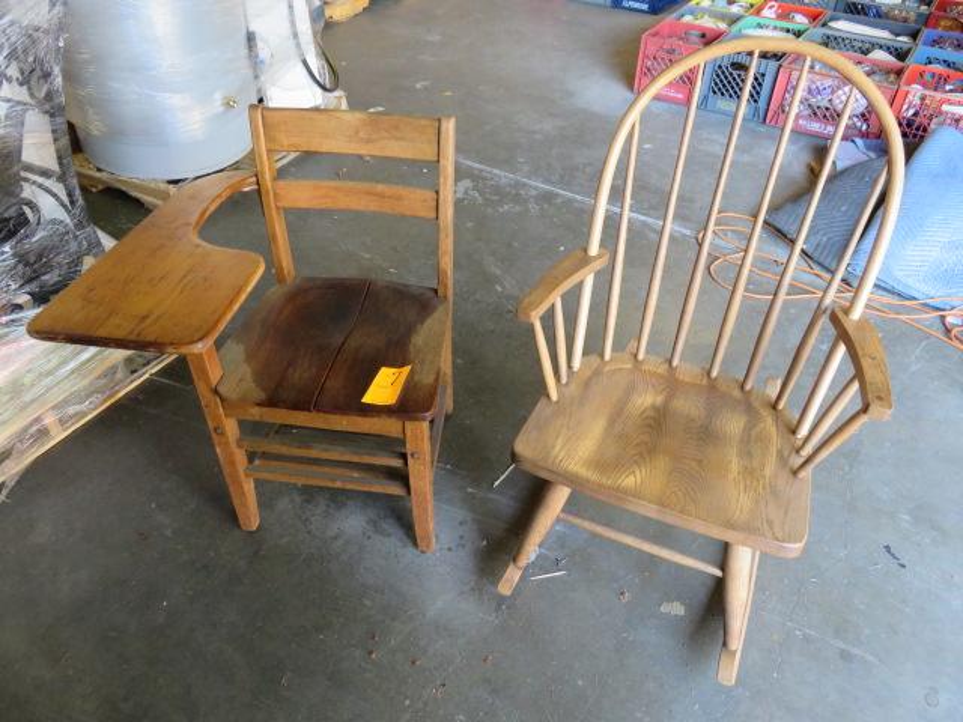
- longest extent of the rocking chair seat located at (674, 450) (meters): 0.44
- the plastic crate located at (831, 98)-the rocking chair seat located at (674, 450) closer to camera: rocking chair seat
